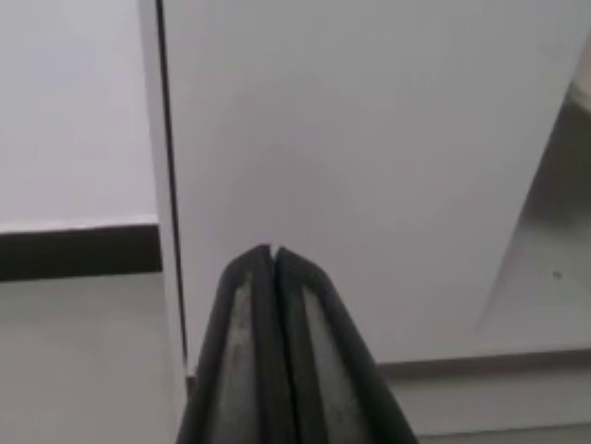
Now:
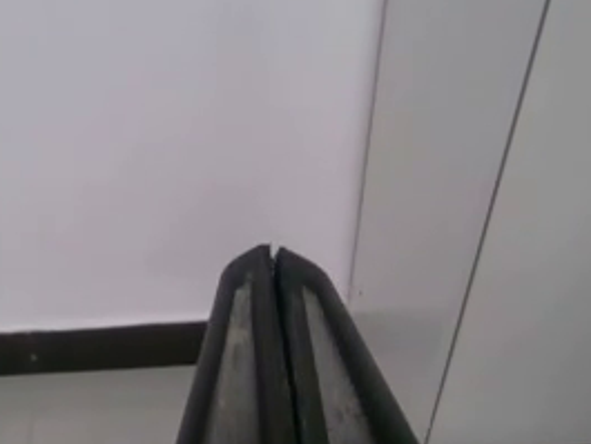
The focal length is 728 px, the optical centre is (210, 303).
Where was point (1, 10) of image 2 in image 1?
out of view
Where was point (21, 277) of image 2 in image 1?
out of view
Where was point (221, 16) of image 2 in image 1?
out of view
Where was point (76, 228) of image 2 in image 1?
out of view
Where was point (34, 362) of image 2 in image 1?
out of view
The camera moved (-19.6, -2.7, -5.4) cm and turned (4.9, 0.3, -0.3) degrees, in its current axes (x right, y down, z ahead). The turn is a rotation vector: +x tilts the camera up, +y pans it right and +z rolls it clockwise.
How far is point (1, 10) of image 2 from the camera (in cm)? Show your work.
Same point in image 1: out of view, so can't triangulate
Estimated depth ≈ 55.2 cm
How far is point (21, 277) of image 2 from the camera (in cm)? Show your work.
Same point in image 1: out of view, so can't triangulate
Estimated depth ≈ 70.2 cm
